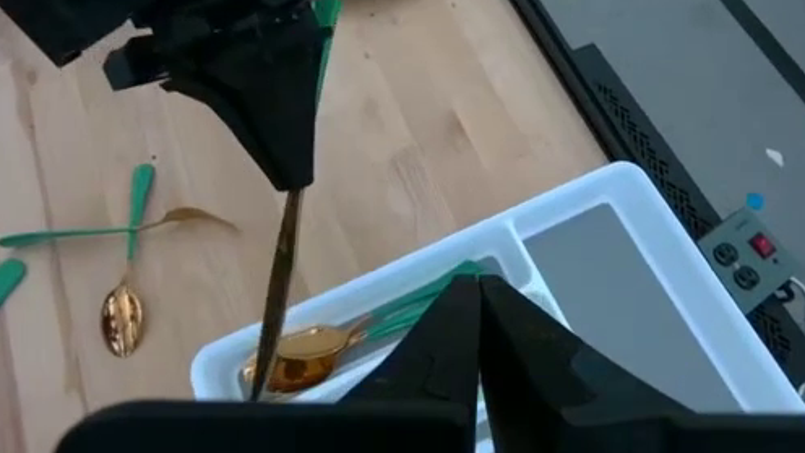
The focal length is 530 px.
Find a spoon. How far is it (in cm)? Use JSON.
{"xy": [124, 306], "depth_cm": 42.7}
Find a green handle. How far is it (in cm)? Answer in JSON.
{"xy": [145, 169], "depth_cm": 47.5}
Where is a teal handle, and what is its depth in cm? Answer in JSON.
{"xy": [8, 273], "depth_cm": 43.5}
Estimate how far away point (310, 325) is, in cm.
40.6
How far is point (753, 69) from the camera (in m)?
1.623
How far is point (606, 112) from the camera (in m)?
0.499
